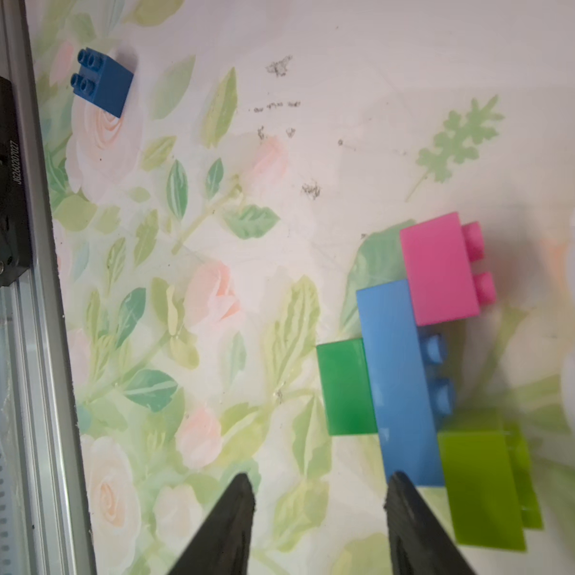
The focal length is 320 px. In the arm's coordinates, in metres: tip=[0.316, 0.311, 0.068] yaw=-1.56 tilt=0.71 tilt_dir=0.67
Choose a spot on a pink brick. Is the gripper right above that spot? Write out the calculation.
Pink brick: pixel (439, 269)
Spot straight below the gripper: (365, 443)
Offset right in the image: about 0.030 m
Offset up in the image: about 0.063 m
Image right, in the arm's axes = (cos(yaw), sin(yaw)) = (cos(-1.56), sin(-1.56)) = (0.011, -1.000)
Image up, in the arm's axes = (-sin(yaw), cos(yaw)) = (1.000, 0.011)
Move = offset right * image right + offset up * image up = 0.030 * (0.011, -1.000) + 0.063 * (1.000, 0.011) = (0.063, -0.029) m
Goal = tip + move = (0.316, 0.311) + (0.063, -0.029) = (0.379, 0.282) m
Distance to move = sqrt(0.063^2 + (-0.029)^2) = 0.069 m
Lined up (within 0.02 m)? 0.069 >= 0.02, so no
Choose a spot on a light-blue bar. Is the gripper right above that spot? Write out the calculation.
Light-blue bar: pixel (400, 379)
Spot straight below the gripper: (365, 443)
Offset right in the image: about 0.015 m
Offset up in the image: about 0.026 m
Image right, in the arm's axes = (cos(yaw), sin(yaw)) = (cos(-1.56), sin(-1.56)) = (0.011, -1.000)
Image up, in the arm's axes = (-sin(yaw), cos(yaw)) = (1.000, 0.011)
Move = offset right * image right + offset up * image up = 0.015 * (0.011, -1.000) + 0.026 * (1.000, 0.011) = (0.026, -0.015) m
Goal = tip + move = (0.316, 0.311) + (0.026, -0.015) = (0.342, 0.296) m
Distance to move = sqrt(0.026^2 + (-0.015)^2) = 0.030 m
Lined up (within 0.02 m)? 0.030 >= 0.02, so no
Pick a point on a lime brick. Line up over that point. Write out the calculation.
Lime brick: pixel (485, 487)
Spot straight below the gripper: (365, 443)
Offset right in the image: about 0.042 m
Offset up in the image: about -0.003 m
Image right, in the arm's axes = (cos(yaw), sin(yaw)) = (cos(-1.56), sin(-1.56)) = (0.011, -1.000)
Image up, in the arm's axes = (-sin(yaw), cos(yaw)) = (1.000, 0.011)
Move = offset right * image right + offset up * image up = 0.042 * (0.011, -1.000) + (-0.003) * (1.000, 0.011) = (-0.003, -0.042) m
Goal = tip + move = (0.316, 0.311) + (-0.003, -0.042) = (0.313, 0.269) m
Distance to move = sqrt((-0.003)^2 + (-0.042)^2) = 0.042 m
Lined up before the move (within 0.02 m)? 0.042 >= 0.02, so no
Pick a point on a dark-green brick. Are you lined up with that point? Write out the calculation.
Dark-green brick: pixel (346, 385)
Spot straight below the gripper: (365, 443)
Offset right in the image: about -0.008 m
Offset up in the image: about 0.021 m
Image right, in the arm's axes = (cos(yaw), sin(yaw)) = (cos(-1.56), sin(-1.56)) = (0.011, -1.000)
Image up, in the arm's axes = (-sin(yaw), cos(yaw)) = (1.000, 0.011)
Move = offset right * image right + offset up * image up = -0.008 * (0.011, -1.000) + 0.021 * (1.000, 0.011) = (0.021, 0.008) m
Goal = tip + move = (0.316, 0.311) + (0.021, 0.008) = (0.337, 0.319) m
Distance to move = sqrt(0.021^2 + 0.008^2) = 0.022 m
Lined up (within 0.02 m)? 0.022 >= 0.02, so no
